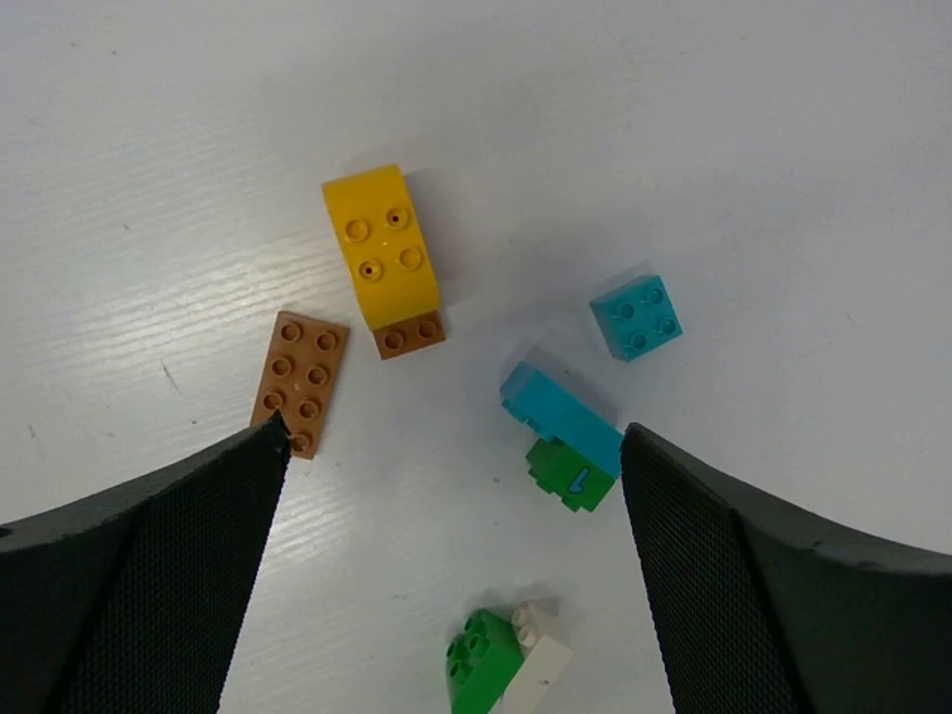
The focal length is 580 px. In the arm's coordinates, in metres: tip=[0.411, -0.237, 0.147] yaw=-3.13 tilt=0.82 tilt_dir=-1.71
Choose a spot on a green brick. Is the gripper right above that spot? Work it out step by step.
Green brick: pixel (571, 479)
Where the gripper would land: (420, 376)
Error right in the picture ≈ 0.068 m
Error up in the picture ≈ -0.045 m
Picture right, in the arm's axes = (cos(yaw), sin(yaw)) = (cos(-3.13), sin(-3.13)) = (-1.000, -0.012)
Picture up, in the arm's axes = (-sin(yaw), cos(yaw)) = (0.012, -1.000)
Move = error right × picture right + error up × picture up = 0.068 × (-1.000, -0.012) + (-0.045) × (0.012, -1.000) = (-0.069, 0.044) m
Goal = tip + move = (0.411, -0.237) + (-0.069, 0.044) = (0.342, -0.193) m
Length of the move = √((-0.069)² + 0.044²) = 0.082 m
Lined up (within 0.02 m)? 0.082 ≥ 0.02, so no
